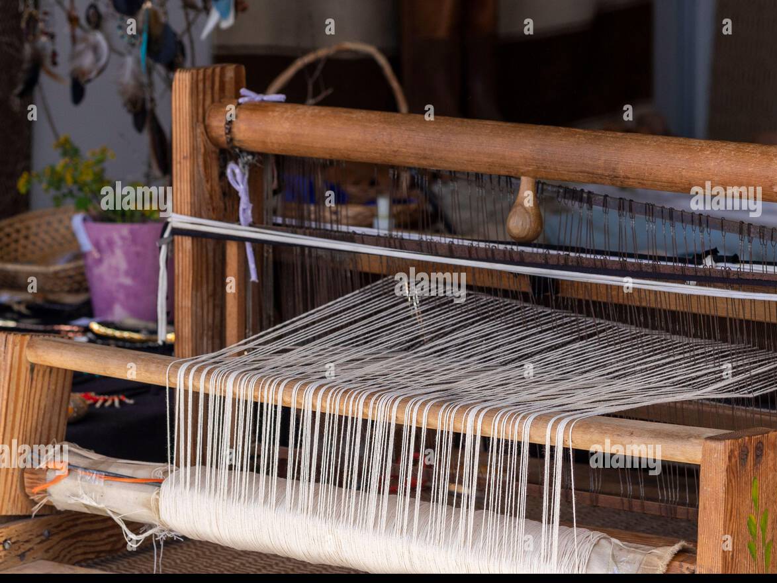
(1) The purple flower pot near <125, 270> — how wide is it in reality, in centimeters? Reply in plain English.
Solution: The real width of the purple flower pot near <125, 270> is roughly 14.6 cm.
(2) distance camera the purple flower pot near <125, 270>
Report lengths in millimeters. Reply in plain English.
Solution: The distance from the camera to the purple flower pot near <125, 270> is 2502 mm.
